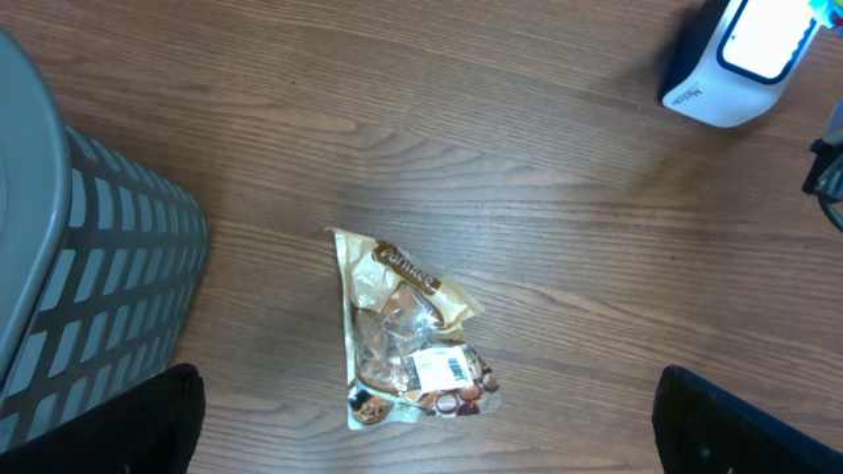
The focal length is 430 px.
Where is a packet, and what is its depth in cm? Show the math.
Pixel: (419, 375)
Opposite edges: (409, 254), (424, 415)
Apparent span = √((424 - 409)² + (415 - 254)²) = 162 px
Physical span ≈ 16.2 cm
Depth = focal length × physical span / apparent span = 430 × 16.2 / 162 = 43.0 cm
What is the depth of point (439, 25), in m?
0.44
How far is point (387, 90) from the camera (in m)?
0.43
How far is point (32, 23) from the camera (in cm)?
39.8
